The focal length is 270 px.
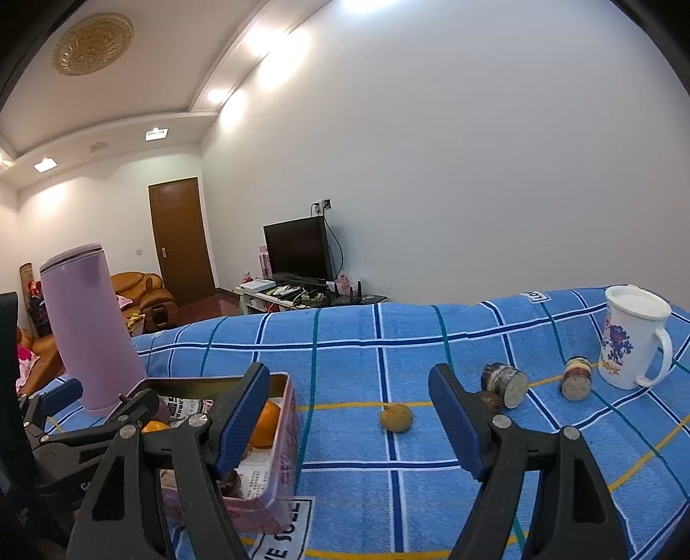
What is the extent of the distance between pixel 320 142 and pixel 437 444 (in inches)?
74.61

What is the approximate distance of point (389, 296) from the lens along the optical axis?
1603 mm

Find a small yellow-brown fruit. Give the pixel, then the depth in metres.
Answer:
[396,417], 0.208 metres

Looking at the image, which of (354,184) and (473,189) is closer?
(473,189)

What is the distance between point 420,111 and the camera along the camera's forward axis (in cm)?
108.5

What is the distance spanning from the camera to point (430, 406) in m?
0.23

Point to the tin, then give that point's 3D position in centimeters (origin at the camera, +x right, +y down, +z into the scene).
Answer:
(287,431), at (-4.8, 10.5, 18.5)

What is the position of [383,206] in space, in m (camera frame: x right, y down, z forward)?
(0.197, -0.521, 1.448)

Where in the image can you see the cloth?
(388, 345)

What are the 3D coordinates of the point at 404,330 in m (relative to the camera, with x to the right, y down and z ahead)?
(0.066, 0.039, 0.308)

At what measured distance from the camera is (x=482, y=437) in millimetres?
65

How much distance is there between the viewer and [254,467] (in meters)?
0.18

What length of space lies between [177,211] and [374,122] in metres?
3.60

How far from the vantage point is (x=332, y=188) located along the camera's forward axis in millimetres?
1680

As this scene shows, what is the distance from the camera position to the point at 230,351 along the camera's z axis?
0.32 meters

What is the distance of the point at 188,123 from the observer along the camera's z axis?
2.68m

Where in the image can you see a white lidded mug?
(634, 340)

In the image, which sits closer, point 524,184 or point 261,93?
point 524,184

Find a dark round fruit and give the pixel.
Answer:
(490, 399)

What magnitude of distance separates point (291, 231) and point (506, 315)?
5.901 ft

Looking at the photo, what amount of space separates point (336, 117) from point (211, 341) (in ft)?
5.54

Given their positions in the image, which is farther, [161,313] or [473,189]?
[161,313]
